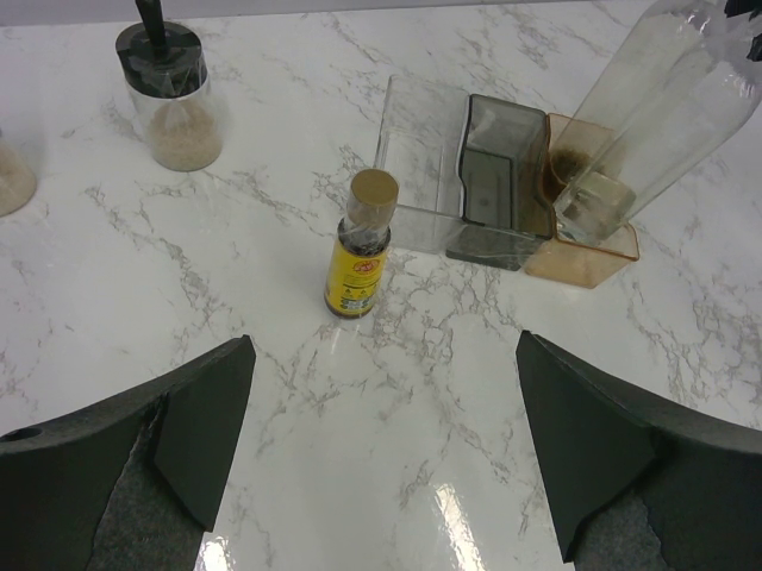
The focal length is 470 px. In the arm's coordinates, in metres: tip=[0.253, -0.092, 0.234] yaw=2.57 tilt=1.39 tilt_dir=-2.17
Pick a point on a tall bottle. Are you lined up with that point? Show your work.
Tall bottle: pixel (710, 92)
Going straight down, the gripper lands at: (335, 459)
Error right in the picture ~ 0.211 m
Error up in the picture ~ 0.194 m
Picture right, in the arm's axes = (cos(yaw), sin(yaw)) = (cos(2.57), sin(2.57)) = (-0.841, 0.541)
Picture up, in the arm's axes = (-sin(yaw), cos(yaw)) = (-0.541, -0.841)
Move = error right * picture right + error up * picture up = 0.211 * (-0.841, 0.541) + 0.194 * (-0.541, -0.841) = (-0.282, -0.049) m
Target = tip + move = (0.253, -0.092) + (-0.282, -0.049) = (-0.029, -0.141) m
Length of the move = sqrt((-0.282)**2 + (-0.049)**2) = 0.286 m
Lined up (within 0.02 m)? 0.286 >= 0.02, so no
